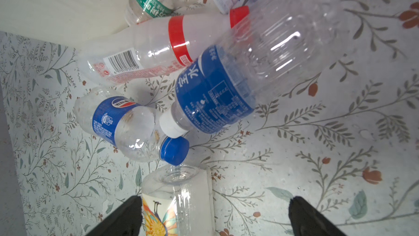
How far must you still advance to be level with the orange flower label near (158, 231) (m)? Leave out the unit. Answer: 0.017
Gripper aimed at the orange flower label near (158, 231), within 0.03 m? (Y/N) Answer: N.
